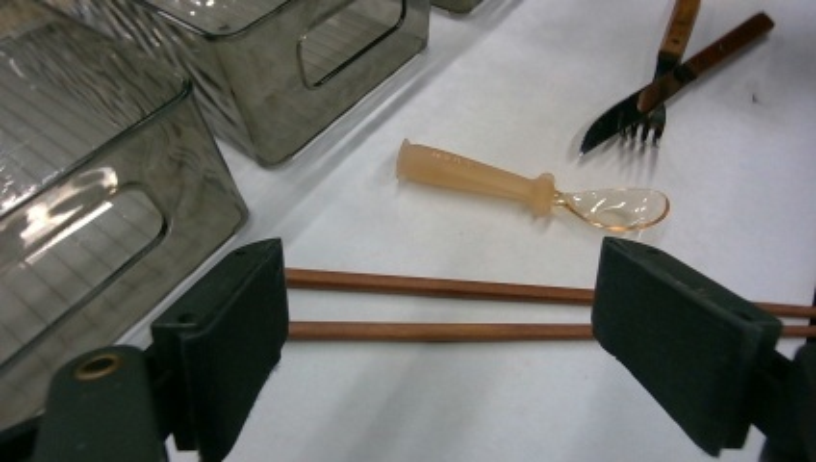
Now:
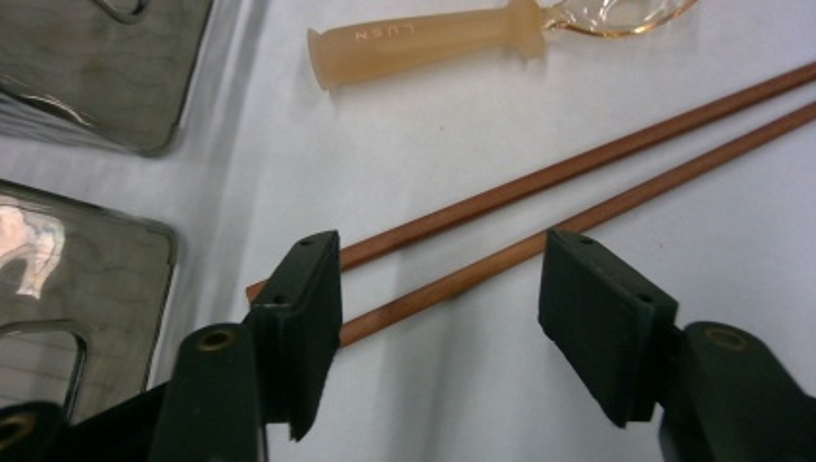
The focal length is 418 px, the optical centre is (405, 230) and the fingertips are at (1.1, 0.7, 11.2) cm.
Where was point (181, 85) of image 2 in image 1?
[307, 137]
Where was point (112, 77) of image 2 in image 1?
[276, 111]
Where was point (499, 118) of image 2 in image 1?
[502, 243]
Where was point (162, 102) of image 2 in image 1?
[290, 140]
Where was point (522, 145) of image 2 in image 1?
[511, 266]
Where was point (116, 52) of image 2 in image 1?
[288, 99]
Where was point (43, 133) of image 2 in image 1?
[213, 122]
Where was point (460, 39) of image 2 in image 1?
[498, 186]
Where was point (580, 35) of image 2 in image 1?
[576, 217]
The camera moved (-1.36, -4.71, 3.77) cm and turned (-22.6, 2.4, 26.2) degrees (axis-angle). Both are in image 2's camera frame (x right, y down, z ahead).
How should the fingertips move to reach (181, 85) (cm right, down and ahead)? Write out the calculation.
Same point in image 1: (307, 137)
Lens distortion: small
Without the rotation = (307, 137) rotated by (22.6, -2.4, -26.2) degrees = (193, 13)
Disparity in y = 13 - 85 = -72 px
Pixels from centre = 13 - 230 = -217 px
Depth = (focal length * move down - pixels from centre * move ahead) / disparity = (418 * (-4.71) - (-217) * 3.77) / (-72) = (-1968.78 - (-818.09)) / (-72) = -1150.69 / (-72) = 16.0 cm
Right of the camera = (x - centre x) * depth / focal length = (181 - 405) * 16.0 / 418 = -8.6 cm
Down from the camera = (y - centre y) * depth / focal length = (85 - 230) * 16.0 / 418 = -5.6 cm
Offset = (right, down, depth) - fingertips = (-8.6, -5.6, 16.0) - (1.1, 0.7, 11.2) = (-9.7, -6.3, 4.8) cm
Between the fingers? no
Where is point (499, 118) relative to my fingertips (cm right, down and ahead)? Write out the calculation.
Same point in image 1: (502, 243)
Lens distortion: small
Without the rotation = (502, 243) rotated by (22.6, -2.4, -26.2) degrees = (448, 32)
Disparity in y = 32 - 118 = -86 px
Pixels from centre = 32 - 230 = -198 px
Depth = (focal length * move down - pixels from centre * move ahead) / disparity = (418 * (-4.71) - (-198) * 3.77) / (-86) = (-1968.78 - (-746.46)) / (-86) = -1222.32 / (-86) = 14.2 cm
Right of the camera = (x - centre x) * depth / focal length = (499 - 405) * 14.2 / 418 = 3.2 cm
Down from the camera = (y - centre y) * depth / focal length = (118 - 230) * 14.2 / 418 = -3.8 cm
Offset = (right, down, depth) - fingertips = (3.2, -3.8, 14.2) - (1.1, 0.7, 11.2) = (2.1, -4.5, 3.0) cm
Between the fingers? no
